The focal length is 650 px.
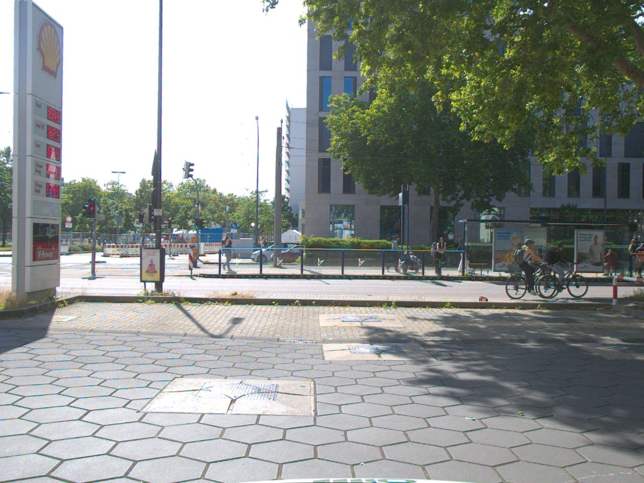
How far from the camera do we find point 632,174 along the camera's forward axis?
6484cm

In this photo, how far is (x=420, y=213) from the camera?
65016 mm

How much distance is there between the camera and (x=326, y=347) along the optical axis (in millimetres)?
10074

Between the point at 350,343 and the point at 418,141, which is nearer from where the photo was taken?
the point at 350,343

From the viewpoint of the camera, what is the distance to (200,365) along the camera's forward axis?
8250 millimetres

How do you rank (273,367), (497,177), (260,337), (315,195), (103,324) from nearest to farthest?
(273,367), (260,337), (103,324), (497,177), (315,195)

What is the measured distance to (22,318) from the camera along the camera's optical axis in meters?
11.7

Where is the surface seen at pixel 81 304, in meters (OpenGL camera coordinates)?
(-5.19, -1.30, -14.11)

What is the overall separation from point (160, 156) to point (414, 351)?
11086 mm

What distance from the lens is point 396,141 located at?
49.1 metres

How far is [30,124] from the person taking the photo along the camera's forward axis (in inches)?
529

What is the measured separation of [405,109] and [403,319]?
38391 millimetres

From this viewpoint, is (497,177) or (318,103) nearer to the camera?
(497,177)

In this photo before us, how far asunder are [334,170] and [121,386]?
193ft

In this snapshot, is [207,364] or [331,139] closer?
[207,364]

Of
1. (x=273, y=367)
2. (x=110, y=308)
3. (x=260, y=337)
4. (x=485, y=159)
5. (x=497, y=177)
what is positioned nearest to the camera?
(x=273, y=367)

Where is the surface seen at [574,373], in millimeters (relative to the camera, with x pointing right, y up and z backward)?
(3081, -1533, -7887)

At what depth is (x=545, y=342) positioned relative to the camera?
34.9 feet

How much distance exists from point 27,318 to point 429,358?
289 inches

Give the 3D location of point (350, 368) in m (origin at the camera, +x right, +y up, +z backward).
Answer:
(0.36, -1.53, -8.27)

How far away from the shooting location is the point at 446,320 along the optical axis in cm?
1257

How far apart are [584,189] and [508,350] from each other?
6038cm

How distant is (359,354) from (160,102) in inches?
455
